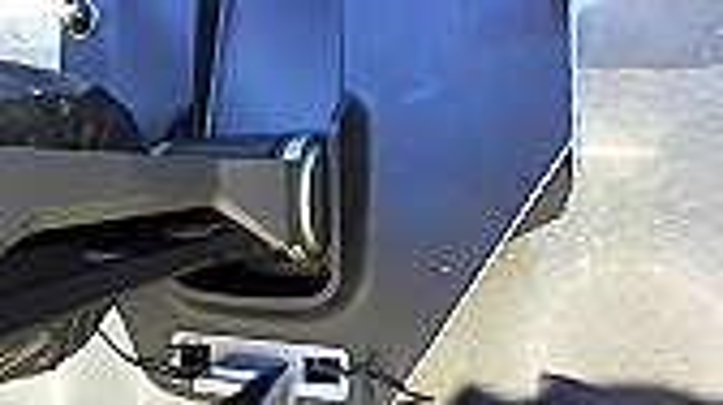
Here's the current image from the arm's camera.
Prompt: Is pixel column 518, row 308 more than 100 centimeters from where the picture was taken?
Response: nope

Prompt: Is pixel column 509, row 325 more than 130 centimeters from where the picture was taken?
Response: nope

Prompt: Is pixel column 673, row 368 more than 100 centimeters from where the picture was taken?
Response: nope

